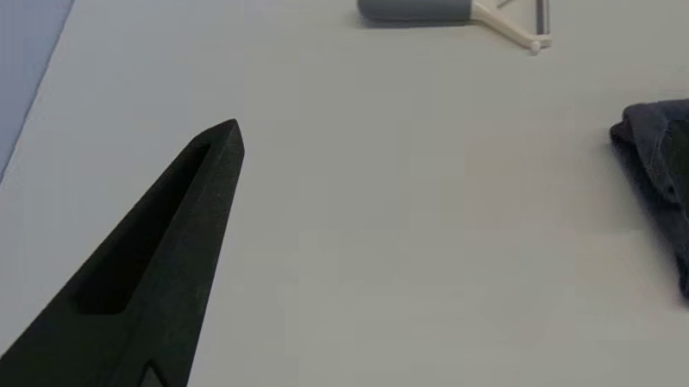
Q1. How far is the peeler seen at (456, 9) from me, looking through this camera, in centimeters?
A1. Roughly 39 cm.

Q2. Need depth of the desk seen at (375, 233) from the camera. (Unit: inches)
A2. Roughly 13 in.

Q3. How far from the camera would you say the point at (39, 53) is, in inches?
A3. Roughly 18 in.

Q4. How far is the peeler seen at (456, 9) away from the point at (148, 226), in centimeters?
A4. Roughly 35 cm.

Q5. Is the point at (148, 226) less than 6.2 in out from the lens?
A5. Yes.

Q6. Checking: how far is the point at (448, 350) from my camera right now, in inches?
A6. Roughly 12 in.

